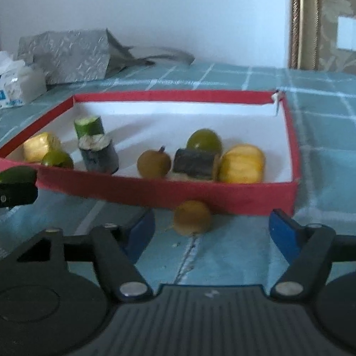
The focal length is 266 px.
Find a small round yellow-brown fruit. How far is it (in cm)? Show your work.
Location: (191, 217)
Edges: (173, 217), (212, 217)
Size in the image = 212 - 173 = 39 px
True size: about 2.7 cm
Depth = focal length * true size / size in the image = 266 * 2.7 / 39 = 18.4 cm
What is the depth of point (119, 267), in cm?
6.5
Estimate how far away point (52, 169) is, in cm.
20.2
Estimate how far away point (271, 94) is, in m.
0.339
